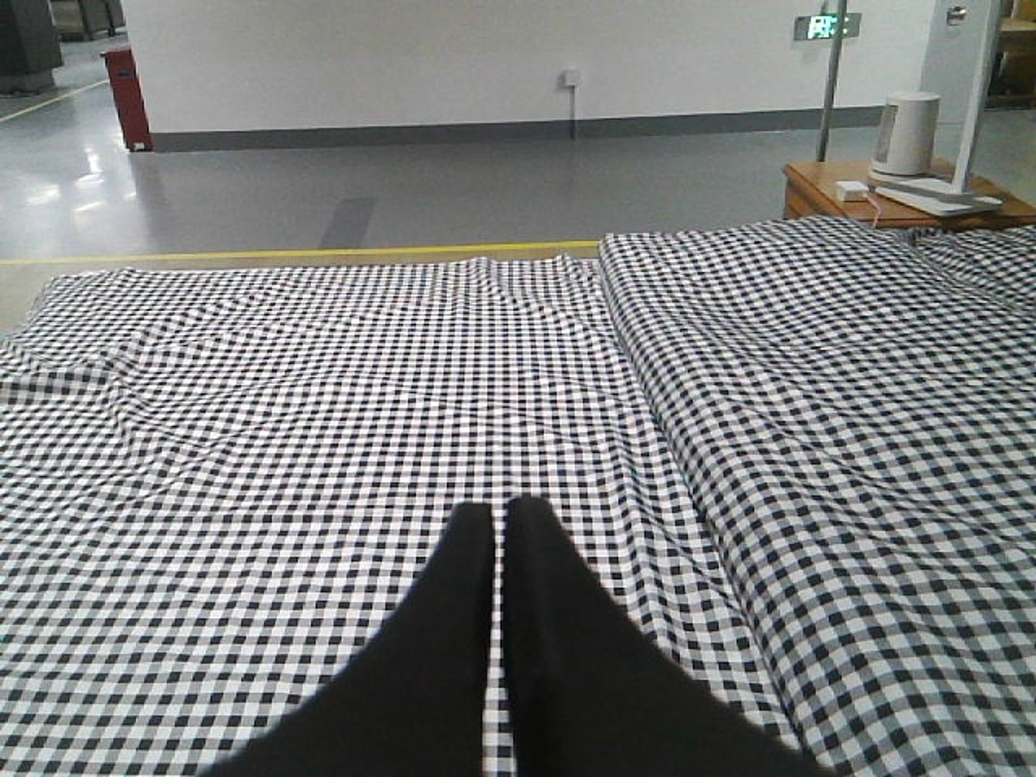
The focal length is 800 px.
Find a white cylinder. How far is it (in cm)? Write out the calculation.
Pixel: (912, 112)
Edges: (899, 176), (911, 92)
Size in pixels = √((911 - 899)² + (176 - 92)²) = 85 px
True size ≈ 18.9 cm
Depth = focal length × true size / size in pixels = 800 × 18.9 / 85 = 177.9 cm
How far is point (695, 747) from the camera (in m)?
0.061
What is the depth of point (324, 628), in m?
0.705
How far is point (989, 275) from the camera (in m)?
1.270
